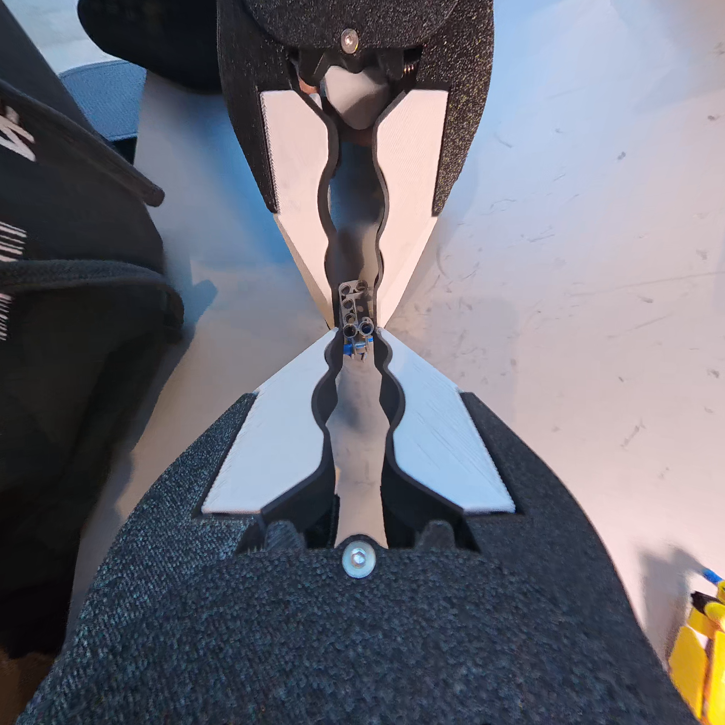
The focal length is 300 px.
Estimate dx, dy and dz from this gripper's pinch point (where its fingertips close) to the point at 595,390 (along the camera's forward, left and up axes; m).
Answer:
(0.007, -0.122, -0.029)

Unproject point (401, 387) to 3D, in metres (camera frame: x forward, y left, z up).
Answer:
(0.098, -0.013, -0.008)

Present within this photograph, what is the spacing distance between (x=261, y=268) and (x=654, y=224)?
22.7 cm

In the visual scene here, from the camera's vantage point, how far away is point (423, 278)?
18.0 cm

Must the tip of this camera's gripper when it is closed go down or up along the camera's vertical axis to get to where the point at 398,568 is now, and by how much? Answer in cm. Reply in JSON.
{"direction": "down", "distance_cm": 4.9}

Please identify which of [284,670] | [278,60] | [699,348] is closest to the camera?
[284,670]

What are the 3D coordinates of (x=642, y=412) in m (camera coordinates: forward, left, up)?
(0.155, -0.143, -0.025)

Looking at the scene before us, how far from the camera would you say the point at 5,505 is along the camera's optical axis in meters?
0.15

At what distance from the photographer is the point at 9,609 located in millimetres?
175

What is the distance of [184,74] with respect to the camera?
213 millimetres

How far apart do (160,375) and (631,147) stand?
12.28 inches

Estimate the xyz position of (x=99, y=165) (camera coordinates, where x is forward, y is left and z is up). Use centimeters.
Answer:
(15.7, 13.6, 10.2)

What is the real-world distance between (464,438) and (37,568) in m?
0.26

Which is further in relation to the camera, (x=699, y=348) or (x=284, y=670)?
(x=699, y=348)

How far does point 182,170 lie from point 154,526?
0.24 metres

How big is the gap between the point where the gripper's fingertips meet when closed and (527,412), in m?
0.10

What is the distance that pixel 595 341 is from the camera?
163 millimetres

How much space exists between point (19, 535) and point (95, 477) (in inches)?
1.58

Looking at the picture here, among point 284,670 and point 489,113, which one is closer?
point 284,670

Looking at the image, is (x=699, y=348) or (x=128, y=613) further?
(x=699, y=348)

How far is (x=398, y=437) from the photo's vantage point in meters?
0.08

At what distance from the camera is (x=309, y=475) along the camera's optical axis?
0.07 meters

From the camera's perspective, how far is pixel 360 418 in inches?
6.82

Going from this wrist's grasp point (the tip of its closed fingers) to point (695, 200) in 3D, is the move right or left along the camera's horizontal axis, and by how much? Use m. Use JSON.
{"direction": "right", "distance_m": 0.181}

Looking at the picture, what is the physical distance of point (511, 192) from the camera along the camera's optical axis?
0.591 feet

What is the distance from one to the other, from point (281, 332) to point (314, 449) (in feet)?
0.40

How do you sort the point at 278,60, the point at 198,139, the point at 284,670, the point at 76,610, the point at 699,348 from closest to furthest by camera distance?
the point at 284,670 → the point at 278,60 → the point at 699,348 → the point at 76,610 → the point at 198,139
